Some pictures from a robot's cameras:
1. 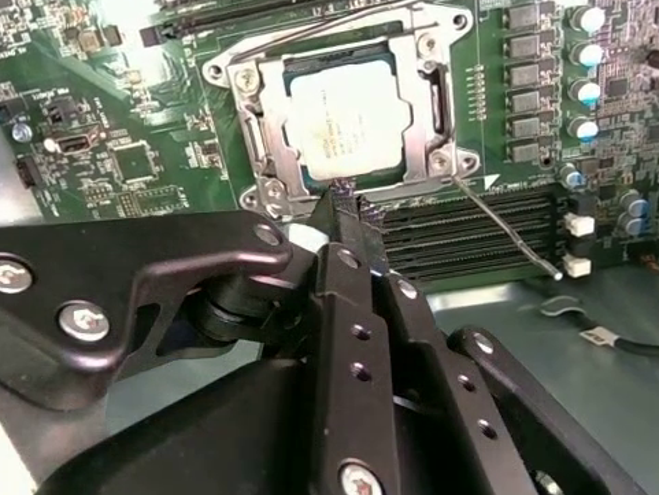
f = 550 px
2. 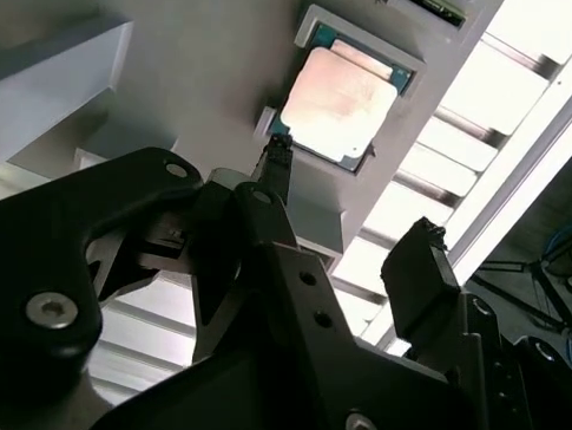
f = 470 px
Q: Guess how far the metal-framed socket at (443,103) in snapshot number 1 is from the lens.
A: About 21.5 cm from the camera.
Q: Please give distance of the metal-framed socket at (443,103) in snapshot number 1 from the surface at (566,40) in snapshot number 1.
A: 4.9 cm or so.
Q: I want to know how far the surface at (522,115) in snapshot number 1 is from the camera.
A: Approximately 21.9 cm.
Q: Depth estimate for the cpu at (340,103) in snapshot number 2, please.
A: Roughly 20.9 cm from the viewpoint.
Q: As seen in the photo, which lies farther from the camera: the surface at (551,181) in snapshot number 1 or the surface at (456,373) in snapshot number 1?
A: That would be the surface at (551,181) in snapshot number 1.
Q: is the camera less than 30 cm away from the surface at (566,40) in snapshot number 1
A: yes
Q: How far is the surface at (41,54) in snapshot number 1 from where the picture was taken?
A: It's 20.8 cm away.
